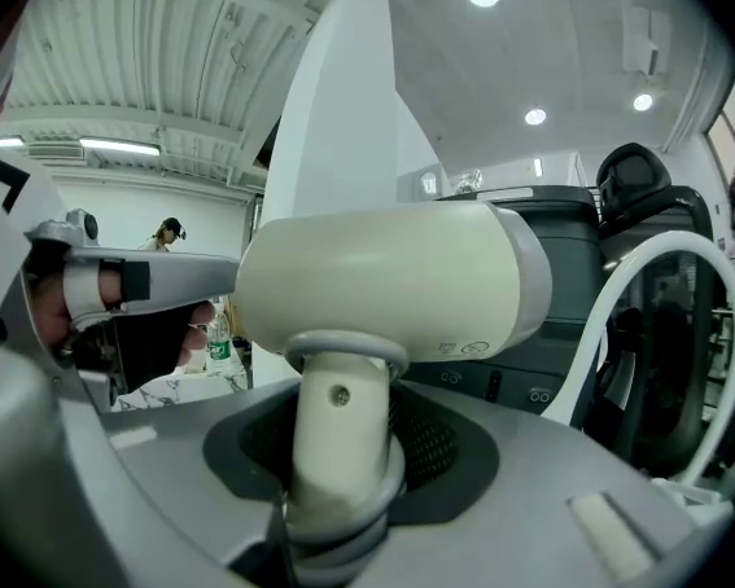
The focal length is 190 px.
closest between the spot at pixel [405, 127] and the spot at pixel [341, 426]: the spot at pixel [341, 426]
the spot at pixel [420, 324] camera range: 70 millimeters
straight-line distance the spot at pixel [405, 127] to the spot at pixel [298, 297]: 3162 millimeters
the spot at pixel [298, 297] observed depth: 70 millimeters
